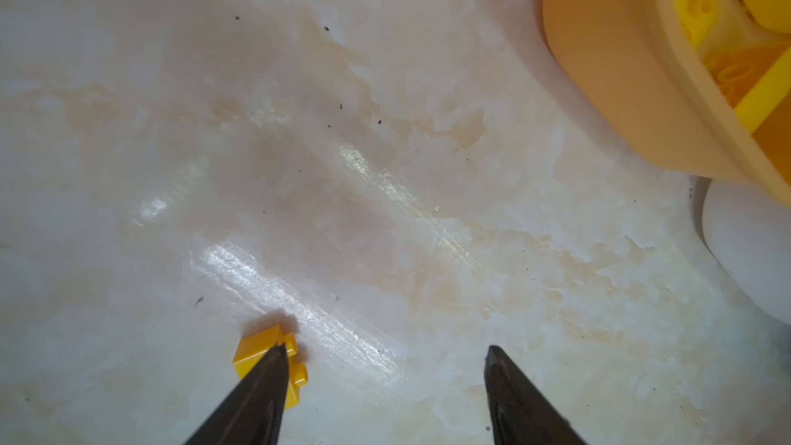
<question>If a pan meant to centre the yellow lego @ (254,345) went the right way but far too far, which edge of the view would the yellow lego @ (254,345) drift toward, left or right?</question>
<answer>right</answer>
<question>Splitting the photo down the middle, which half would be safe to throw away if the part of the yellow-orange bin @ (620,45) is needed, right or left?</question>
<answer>left</answer>
